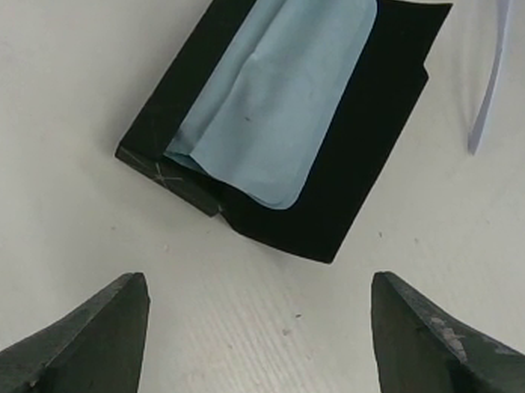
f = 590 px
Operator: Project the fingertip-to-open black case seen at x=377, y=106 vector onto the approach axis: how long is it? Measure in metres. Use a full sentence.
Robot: Along the tool axis, the open black case sits beyond the tool tip by 0.139 meters.
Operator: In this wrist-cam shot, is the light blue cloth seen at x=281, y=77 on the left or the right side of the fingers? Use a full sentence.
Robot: With respect to the fingers, the light blue cloth is located on the right.
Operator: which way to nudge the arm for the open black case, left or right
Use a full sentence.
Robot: In the photo, the open black case is found to the right of the gripper.
